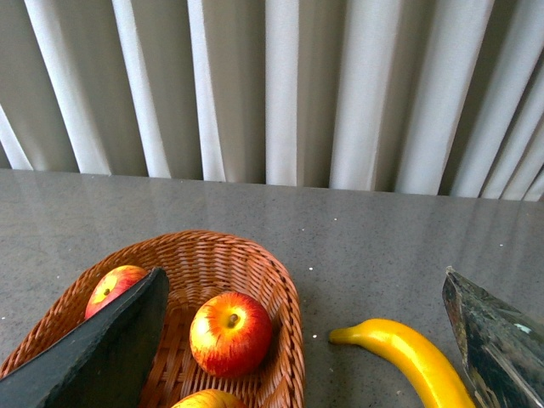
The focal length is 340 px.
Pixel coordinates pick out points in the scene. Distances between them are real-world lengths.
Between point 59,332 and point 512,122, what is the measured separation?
72.0 centimetres

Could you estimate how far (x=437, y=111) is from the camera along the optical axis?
575 mm

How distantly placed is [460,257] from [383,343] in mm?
234

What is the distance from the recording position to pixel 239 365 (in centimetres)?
27.8

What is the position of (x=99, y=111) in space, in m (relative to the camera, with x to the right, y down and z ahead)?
(-0.327, -0.183, 0.643)

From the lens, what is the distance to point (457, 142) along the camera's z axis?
62.6 cm

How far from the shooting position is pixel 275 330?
321mm

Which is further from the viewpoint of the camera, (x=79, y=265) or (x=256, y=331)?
(x=79, y=265)

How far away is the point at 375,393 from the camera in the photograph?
32.2 cm

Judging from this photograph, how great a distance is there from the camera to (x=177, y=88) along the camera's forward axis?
62.0cm

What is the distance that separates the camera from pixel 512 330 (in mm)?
73

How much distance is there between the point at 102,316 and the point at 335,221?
519 millimetres

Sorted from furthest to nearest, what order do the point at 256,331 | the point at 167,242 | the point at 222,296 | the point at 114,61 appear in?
the point at 114,61, the point at 167,242, the point at 222,296, the point at 256,331

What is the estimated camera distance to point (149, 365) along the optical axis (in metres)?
0.089

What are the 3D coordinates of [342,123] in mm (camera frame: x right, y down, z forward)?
(129, -151, 608)

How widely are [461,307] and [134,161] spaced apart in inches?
29.11

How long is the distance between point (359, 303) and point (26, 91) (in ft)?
2.320

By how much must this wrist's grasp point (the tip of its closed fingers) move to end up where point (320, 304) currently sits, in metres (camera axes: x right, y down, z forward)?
(0.051, 0.097, 0.313)

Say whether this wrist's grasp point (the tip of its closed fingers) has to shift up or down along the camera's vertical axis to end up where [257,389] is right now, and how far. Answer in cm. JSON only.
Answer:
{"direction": "down", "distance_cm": 14.4}

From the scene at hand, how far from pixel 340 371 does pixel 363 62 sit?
450 millimetres

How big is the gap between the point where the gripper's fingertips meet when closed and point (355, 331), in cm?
29.1

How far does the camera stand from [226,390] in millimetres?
305

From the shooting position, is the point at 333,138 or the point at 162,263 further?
the point at 333,138

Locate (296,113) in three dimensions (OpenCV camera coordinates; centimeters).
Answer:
(4.2, -16.0, 57.6)

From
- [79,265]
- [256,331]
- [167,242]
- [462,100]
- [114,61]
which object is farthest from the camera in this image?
[114,61]

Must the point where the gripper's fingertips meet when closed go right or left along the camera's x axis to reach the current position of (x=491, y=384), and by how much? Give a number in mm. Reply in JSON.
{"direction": "right", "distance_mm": 43}

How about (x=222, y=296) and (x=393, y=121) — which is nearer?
(x=222, y=296)
